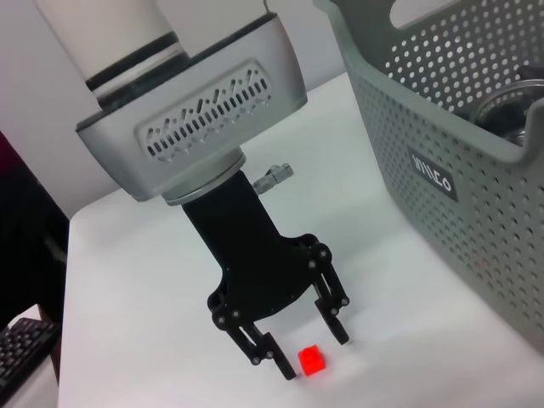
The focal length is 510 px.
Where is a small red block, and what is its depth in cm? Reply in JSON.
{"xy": [312, 359], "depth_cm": 37.0}
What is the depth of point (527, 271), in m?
0.269
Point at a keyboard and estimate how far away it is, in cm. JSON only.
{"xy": [21, 344], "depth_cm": 87.1}
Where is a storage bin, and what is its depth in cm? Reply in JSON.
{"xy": [476, 212], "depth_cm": 29.4}
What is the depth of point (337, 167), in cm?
56.9
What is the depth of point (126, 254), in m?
0.598
